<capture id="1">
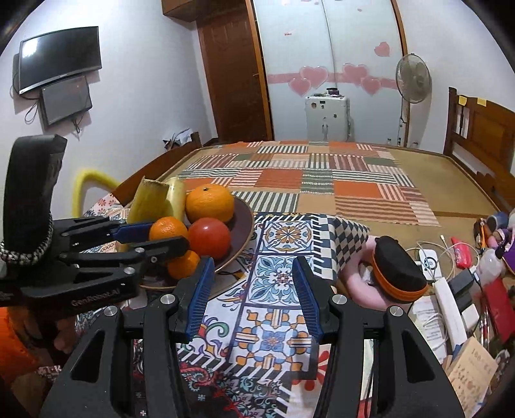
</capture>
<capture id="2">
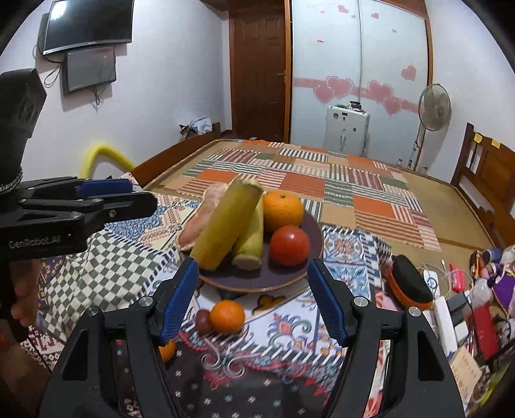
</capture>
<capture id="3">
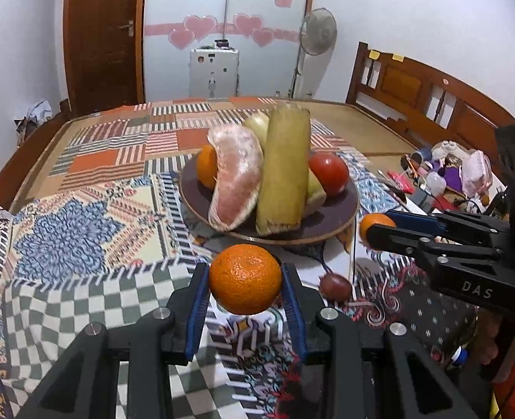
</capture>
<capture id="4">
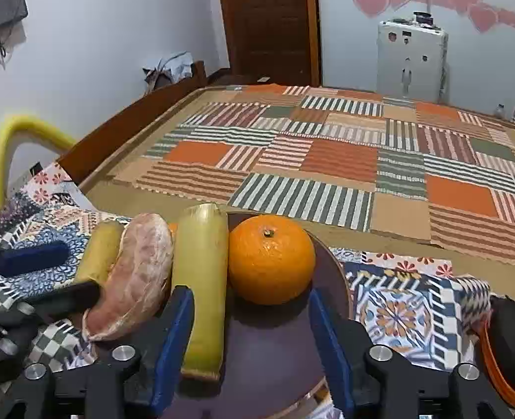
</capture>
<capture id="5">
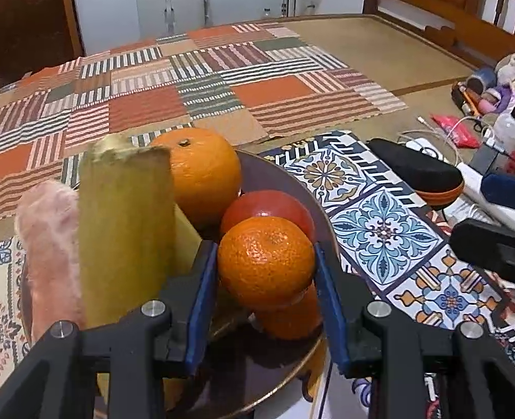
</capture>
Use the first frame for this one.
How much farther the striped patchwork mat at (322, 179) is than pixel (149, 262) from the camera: 61 cm.
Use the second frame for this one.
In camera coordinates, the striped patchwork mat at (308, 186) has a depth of 81 cm.
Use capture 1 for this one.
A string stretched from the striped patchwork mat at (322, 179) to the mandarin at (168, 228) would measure 69 cm.
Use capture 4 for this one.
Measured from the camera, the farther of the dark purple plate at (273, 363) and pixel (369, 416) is the dark purple plate at (273, 363).
